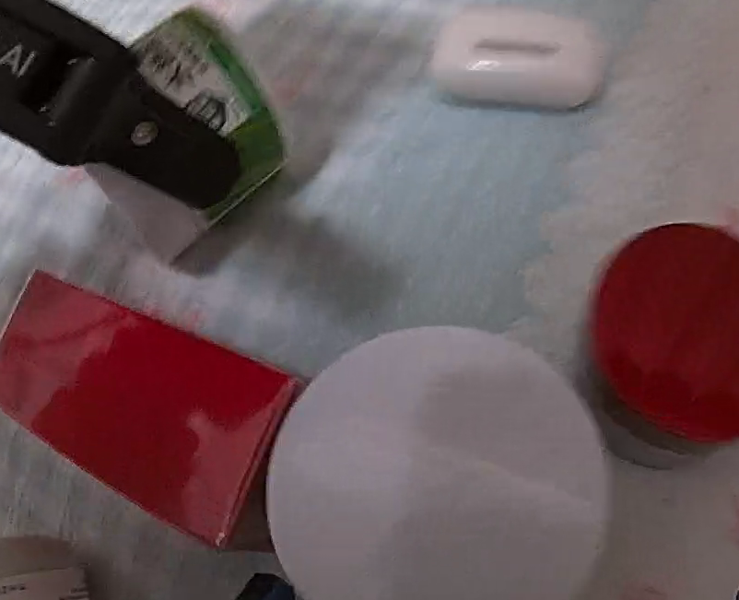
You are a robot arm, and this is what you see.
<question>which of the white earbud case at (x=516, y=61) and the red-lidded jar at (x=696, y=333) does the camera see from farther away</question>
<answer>the white earbud case</answer>
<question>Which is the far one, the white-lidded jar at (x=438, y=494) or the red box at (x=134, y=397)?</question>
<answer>the red box</answer>
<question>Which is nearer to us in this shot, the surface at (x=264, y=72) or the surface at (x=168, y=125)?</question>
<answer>the surface at (x=168, y=125)</answer>
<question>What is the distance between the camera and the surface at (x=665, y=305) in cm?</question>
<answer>10.6 centimetres</answer>
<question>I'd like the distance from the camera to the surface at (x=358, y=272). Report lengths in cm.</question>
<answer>15.6 centimetres</answer>
